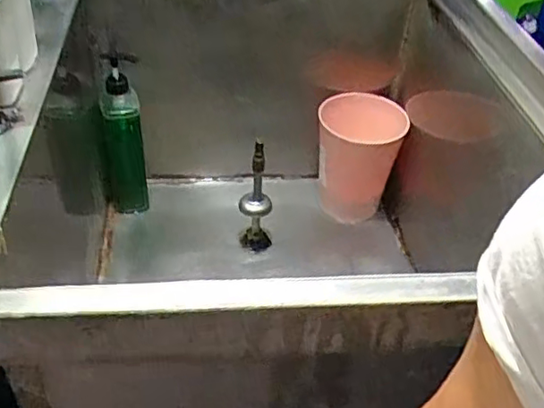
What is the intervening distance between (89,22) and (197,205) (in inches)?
14.34

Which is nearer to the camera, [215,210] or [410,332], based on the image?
[410,332]

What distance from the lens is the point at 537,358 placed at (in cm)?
25.7

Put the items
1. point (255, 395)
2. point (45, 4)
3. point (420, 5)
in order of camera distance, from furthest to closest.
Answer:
point (420, 5), point (45, 4), point (255, 395)

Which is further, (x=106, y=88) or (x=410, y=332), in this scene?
(x=106, y=88)

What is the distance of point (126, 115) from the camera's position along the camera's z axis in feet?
3.153

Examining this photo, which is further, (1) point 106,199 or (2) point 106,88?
(1) point 106,199

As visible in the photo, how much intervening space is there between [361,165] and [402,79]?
0.530 feet

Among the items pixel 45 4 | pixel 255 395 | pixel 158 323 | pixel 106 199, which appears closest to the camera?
pixel 158 323

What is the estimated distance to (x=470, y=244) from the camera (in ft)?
3.103

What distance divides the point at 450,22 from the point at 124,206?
2.012ft

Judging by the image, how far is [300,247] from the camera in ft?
3.369

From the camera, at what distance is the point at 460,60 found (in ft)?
2.916

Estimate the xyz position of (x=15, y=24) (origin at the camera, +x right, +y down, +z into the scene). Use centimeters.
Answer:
(-25.8, -18.1, 59.9)

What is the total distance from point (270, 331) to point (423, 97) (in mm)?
689

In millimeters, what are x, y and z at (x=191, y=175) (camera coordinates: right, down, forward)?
(-151, -53, 1135)

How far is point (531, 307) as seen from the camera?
25.1 cm

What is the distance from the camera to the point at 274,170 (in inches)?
45.70

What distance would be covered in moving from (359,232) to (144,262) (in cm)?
37.3

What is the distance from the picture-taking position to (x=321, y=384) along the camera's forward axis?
550 mm

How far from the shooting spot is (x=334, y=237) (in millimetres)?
1045

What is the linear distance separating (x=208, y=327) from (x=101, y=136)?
651 mm

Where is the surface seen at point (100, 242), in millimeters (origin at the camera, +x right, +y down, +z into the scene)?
(-287, 64, 1002)
